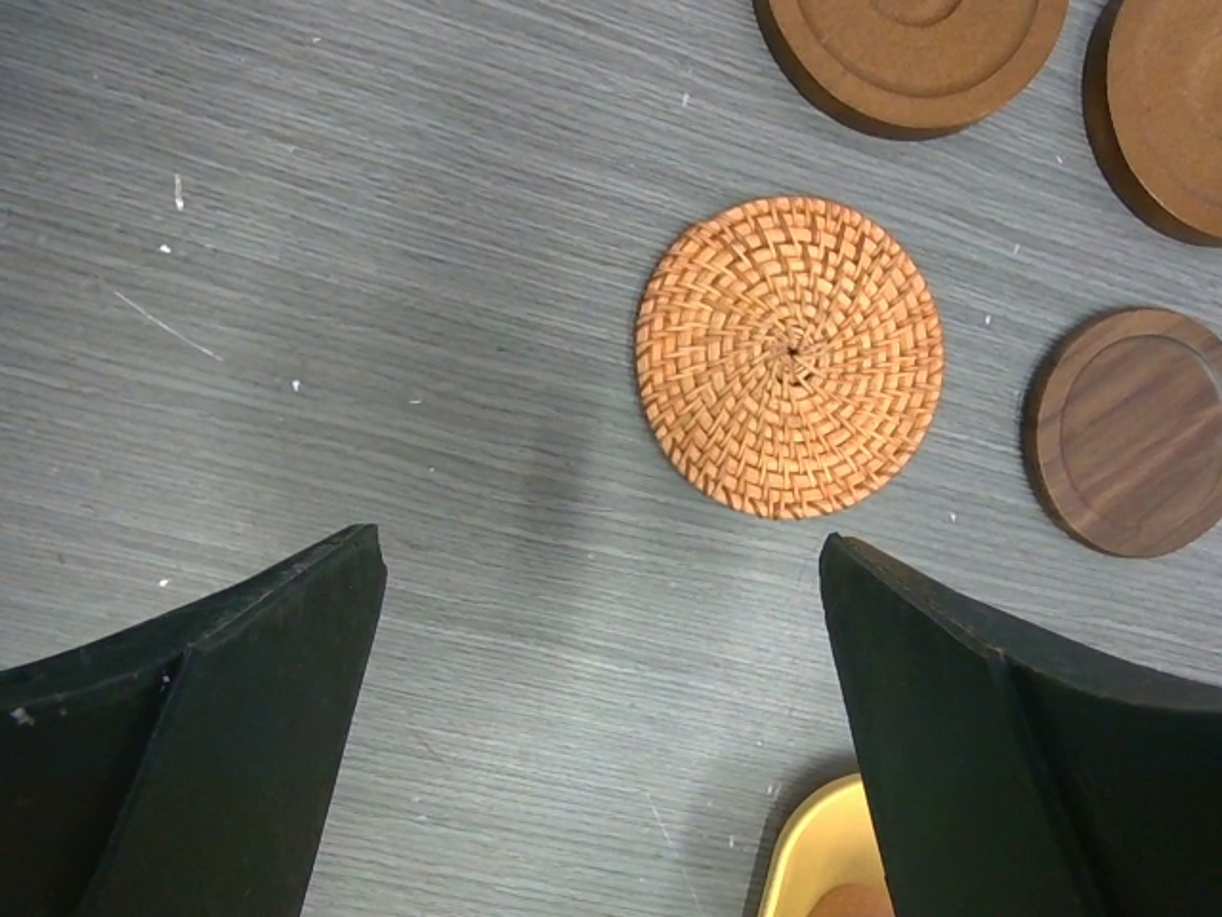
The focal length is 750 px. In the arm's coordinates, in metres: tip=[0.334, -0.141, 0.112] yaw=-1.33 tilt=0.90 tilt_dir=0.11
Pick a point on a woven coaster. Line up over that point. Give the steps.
Woven coaster: at (791, 333)
Where the gripper would land: (554, 515)
Gap right in the image ≈ 0.077 m
Gap up in the image ≈ 0.060 m
Image right, in the arm's axes = (cos(yaw), sin(yaw)) = (cos(-1.33), sin(-1.33)) = (0.238, -0.971)
Image up, in the arm's axes = (-sin(yaw), cos(yaw)) = (0.971, 0.238)
Move = gap right * image right + gap up * image up = 0.077 * (0.238, -0.971) + 0.060 * (0.971, 0.238) = (0.077, -0.060) m
New position = tip + move = (0.334, -0.141) + (0.077, -0.060) = (0.411, -0.201) m
Distance to move = sqrt(0.077^2 + (-0.060)^2) = 0.098 m
Lined up already (within 0.02 m)? 0.098 >= 0.02, so no
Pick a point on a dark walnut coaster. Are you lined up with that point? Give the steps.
Dark walnut coaster: at (1121, 444)
Where the gripper would land: (554, 515)
Gap right in the image ≈ 0.201 m
Gap up in the image ≈ 0.027 m
Image right, in the arm's axes = (cos(yaw), sin(yaw)) = (cos(-1.33), sin(-1.33)) = (0.238, -0.971)
Image up, in the arm's axes = (-sin(yaw), cos(yaw)) = (0.971, 0.238)
Move = gap right * image right + gap up * image up = 0.201 * (0.238, -0.971) + 0.027 * (0.971, 0.238) = (0.074, -0.189) m
New position = tip + move = (0.334, -0.141) + (0.074, -0.189) = (0.408, -0.330) m
Distance to move = sqrt(0.074^2 + (-0.189)^2) = 0.203 m
Lined up (within 0.02 m)? 0.203 >= 0.02, so no
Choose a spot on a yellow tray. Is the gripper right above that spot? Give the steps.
Yellow tray: at (825, 849)
Where the gripper would land: (554, 515)
Gap right in the image ≈ 0.093 m
Gap up in the image ≈ -0.112 m
Image right, in the arm's axes = (cos(yaw), sin(yaw)) = (cos(-1.33), sin(-1.33)) = (0.238, -0.971)
Image up, in the arm's axes = (-sin(yaw), cos(yaw)) = (0.971, 0.238)
Move = gap right * image right + gap up * image up = 0.093 * (0.238, -0.971) + (-0.112) * (0.971, 0.238) = (-0.087, -0.117) m
New position = tip + move = (0.334, -0.141) + (-0.087, -0.117) = (0.247, -0.258) m
Distance to move = sqrt((-0.087)^2 + (-0.117)^2) = 0.146 m
Lined up (within 0.02 m)? 0.146 >= 0.02, so no
